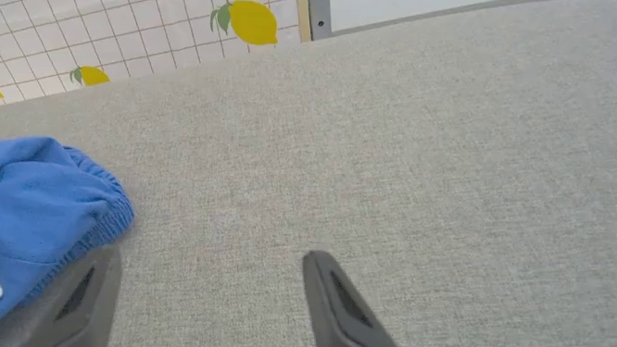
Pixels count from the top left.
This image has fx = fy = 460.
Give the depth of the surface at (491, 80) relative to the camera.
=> 0.314 m
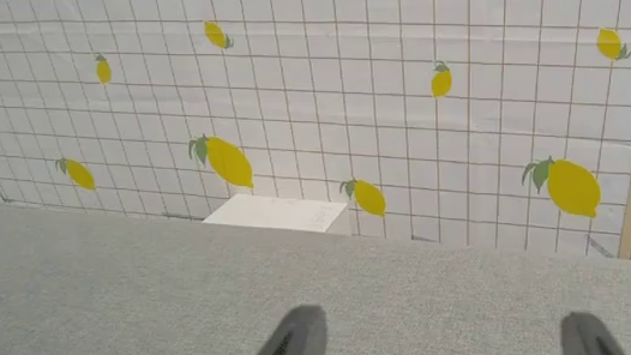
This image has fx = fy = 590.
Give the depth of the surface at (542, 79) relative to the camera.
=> 0.812 m
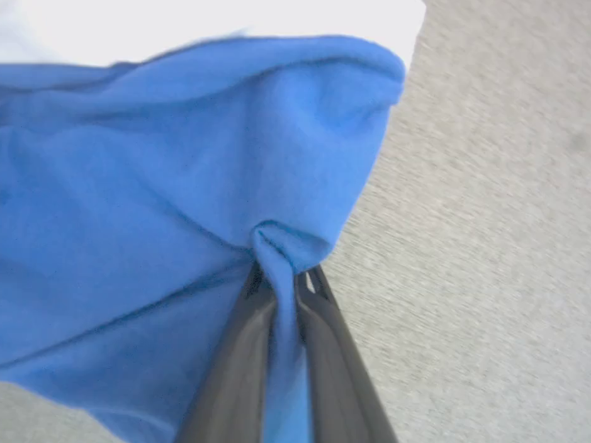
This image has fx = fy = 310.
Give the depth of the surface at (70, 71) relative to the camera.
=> 0.092 m
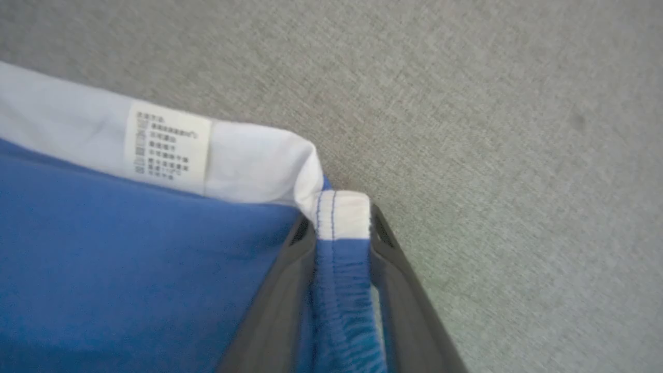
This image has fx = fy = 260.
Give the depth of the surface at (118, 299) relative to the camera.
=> 0.088 m
